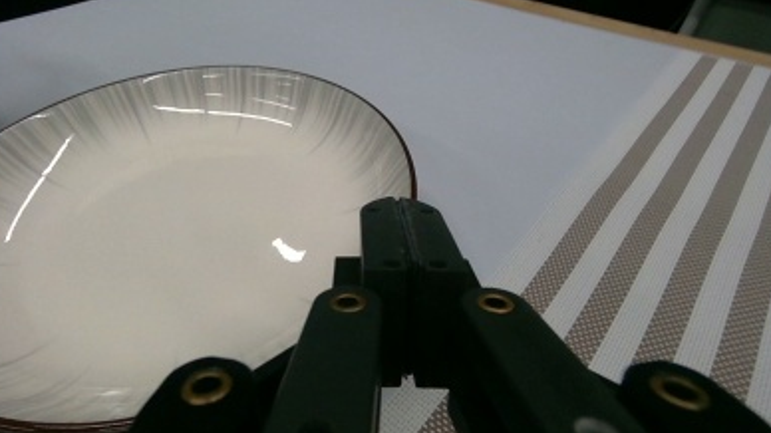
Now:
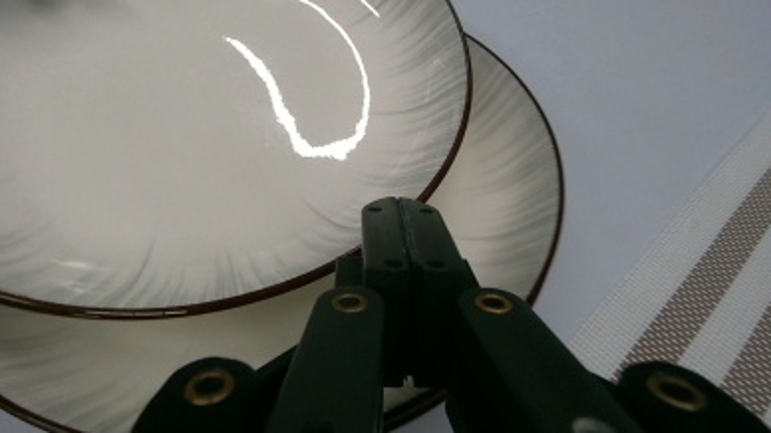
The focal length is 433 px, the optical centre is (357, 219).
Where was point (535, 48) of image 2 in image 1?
[423, 110]
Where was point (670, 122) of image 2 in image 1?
[529, 158]
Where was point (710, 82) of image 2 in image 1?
[561, 123]
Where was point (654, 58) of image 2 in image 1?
[519, 108]
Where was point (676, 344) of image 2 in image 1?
hidden
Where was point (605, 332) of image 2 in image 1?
hidden
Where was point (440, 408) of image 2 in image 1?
hidden
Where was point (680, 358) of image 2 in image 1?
hidden
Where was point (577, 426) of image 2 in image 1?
on the gripper
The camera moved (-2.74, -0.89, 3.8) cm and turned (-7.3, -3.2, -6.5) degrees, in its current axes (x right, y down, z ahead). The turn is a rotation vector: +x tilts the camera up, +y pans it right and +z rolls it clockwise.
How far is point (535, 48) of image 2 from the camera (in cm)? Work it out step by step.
In image 1: (423, 110)
Lens distortion: small
Corrected for the turn = (423, 110) rotated by (7.3, 3.2, 6.5) degrees = (467, 58)
Shift in x = 467 - 535 = -68 px
Pixels from centre = 467 - 357 = 110 px
Depth = (focal length * move right - pixels from centre * move ahead) / shift = (433 * (-2.74) - 110 * 3.8) / (-68) = (-1186.42 - 418) / (-68) = -1604.42 / (-68) = 23.6 cm
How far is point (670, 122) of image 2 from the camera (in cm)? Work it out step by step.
In image 1: (529, 158)
Lens distortion: small
Corrected for the turn = (529, 158) rotated by (7.3, 3.2, 6.5) degrees = (572, 121)
Shift in x = 572 - 670 = -98 px
Pixels from centre = 572 - 357 = 215 px
Depth = (focal length * move right - pixels from centre * move ahead) / shift = (433 * (-2.74) - 215 * 3.8) / (-98) = (-1186.42 - 817) / (-98) = -2003.42 / (-98) = 20.4 cm
